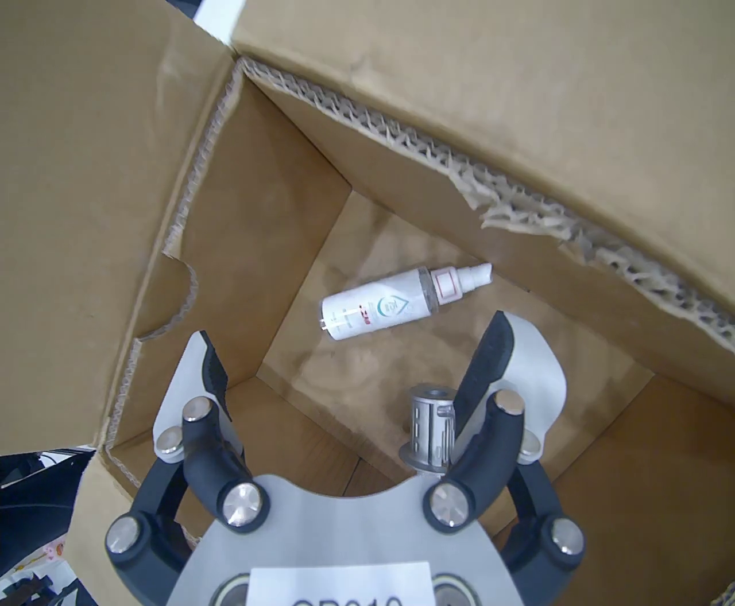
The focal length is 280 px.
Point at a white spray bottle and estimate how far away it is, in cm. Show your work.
Pixel: (395, 303)
Edge pixels: (319, 322), (491, 272)
Apparent span = √((491 − 319)² + (322 − 272)²) = 179 px
Physical span ≈ 14.0 cm
Depth = focal length × physical span / apparent span = 280 × 14.0 / 179 = 21.9 cm
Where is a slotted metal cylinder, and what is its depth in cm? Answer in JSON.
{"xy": [430, 431], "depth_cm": 20.7}
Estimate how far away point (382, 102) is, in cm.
8.3
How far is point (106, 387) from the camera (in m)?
0.145
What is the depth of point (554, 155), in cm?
7.1
